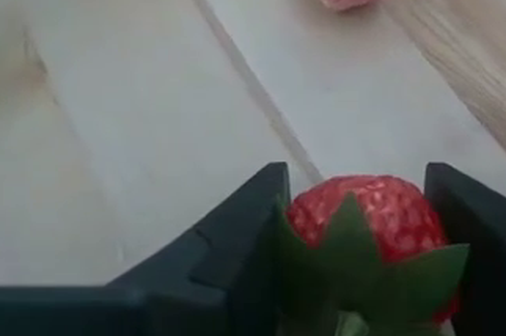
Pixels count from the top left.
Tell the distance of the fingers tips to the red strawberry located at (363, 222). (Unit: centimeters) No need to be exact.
3 centimeters.

